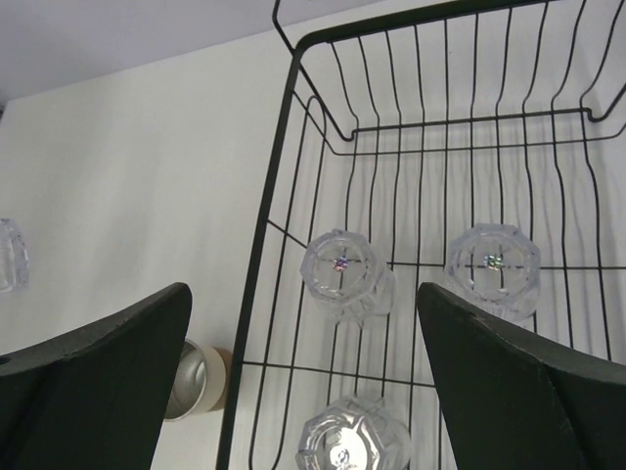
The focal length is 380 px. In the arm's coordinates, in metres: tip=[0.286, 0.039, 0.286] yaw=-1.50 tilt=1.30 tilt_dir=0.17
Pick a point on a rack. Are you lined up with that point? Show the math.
Rack: at (433, 121)
Where the gripper would land, going straight down: (394, 360)
Error right in the picture ≈ 0.069 m
Error up in the picture ≈ 0.268 m
Picture right, in the arm's axes = (cos(yaw), sin(yaw)) = (cos(-1.50), sin(-1.50)) = (0.071, -0.997)
Picture up, in the arm's axes = (-sin(yaw), cos(yaw)) = (0.997, 0.071)
Move = error right * picture right + error up * picture up = 0.069 * (0.071, -0.997) + 0.268 * (0.997, 0.071) = (0.272, -0.050) m
Target = tip + move = (0.286, 0.039) + (0.272, -0.050) = (0.558, -0.011) m
Distance to move = sqrt(0.272^2 + (-0.050)^2) = 0.277 m
Lined up (within 0.02 m)? 0.277 >= 0.02, so no
